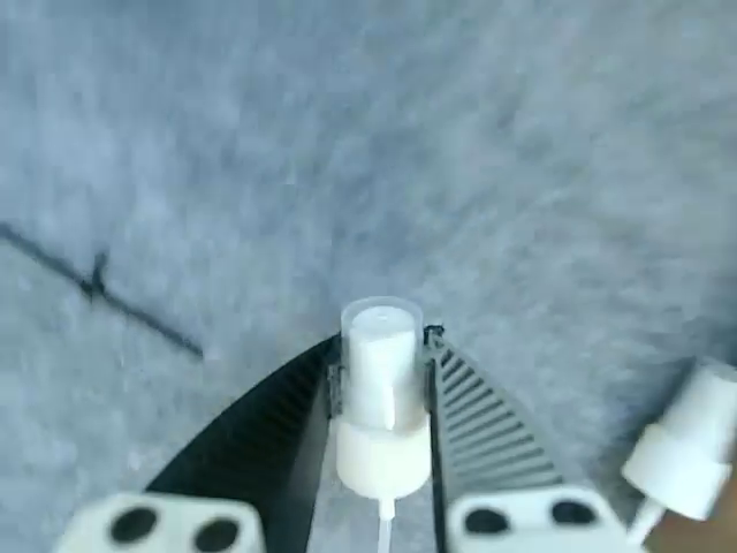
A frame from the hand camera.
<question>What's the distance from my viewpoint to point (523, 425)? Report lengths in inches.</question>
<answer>3.8 in.</answer>
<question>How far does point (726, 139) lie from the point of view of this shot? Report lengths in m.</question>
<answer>0.123 m.</answer>
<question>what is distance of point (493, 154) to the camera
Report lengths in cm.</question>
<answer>12.6 cm.</answer>
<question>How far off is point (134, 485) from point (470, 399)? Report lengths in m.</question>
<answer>0.120 m.</answer>
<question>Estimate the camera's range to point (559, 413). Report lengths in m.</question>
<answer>0.154 m.</answer>
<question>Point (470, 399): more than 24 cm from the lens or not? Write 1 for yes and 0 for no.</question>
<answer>0</answer>
